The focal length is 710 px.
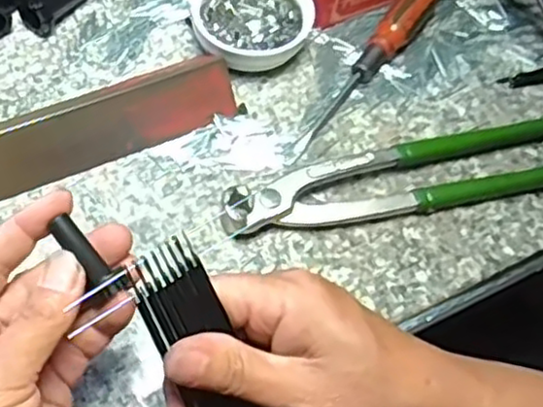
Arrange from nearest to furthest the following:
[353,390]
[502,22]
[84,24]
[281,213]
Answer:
[353,390] → [281,213] → [84,24] → [502,22]

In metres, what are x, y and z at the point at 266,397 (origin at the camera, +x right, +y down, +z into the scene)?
(-0.002, 0.074, 0.274)

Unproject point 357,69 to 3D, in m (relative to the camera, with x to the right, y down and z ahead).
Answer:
(0.051, -0.081, 0.440)

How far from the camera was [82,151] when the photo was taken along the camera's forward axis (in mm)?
384

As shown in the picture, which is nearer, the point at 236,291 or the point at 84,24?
the point at 236,291

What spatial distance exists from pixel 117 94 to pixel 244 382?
18.9 cm

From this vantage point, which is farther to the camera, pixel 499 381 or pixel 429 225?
pixel 429 225

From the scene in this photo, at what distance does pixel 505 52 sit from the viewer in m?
0.479

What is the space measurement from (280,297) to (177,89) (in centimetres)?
16.9

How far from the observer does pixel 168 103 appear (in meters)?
0.401

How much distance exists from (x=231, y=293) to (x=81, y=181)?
14.2 centimetres

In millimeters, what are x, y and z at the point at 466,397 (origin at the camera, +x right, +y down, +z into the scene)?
(73, 74, 287)

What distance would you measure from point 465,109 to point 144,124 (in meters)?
0.195

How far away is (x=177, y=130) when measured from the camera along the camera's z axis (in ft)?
1.330

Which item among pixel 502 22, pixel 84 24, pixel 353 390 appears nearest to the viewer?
pixel 353 390

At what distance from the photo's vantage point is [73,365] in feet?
0.918

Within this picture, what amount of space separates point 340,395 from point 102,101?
0.684 feet

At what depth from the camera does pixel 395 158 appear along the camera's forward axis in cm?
40.7

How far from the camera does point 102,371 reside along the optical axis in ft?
1.092

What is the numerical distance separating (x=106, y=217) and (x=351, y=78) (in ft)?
0.564

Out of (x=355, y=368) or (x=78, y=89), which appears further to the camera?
(x=78, y=89)

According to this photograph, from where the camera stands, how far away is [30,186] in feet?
1.228

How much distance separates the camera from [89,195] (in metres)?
0.379
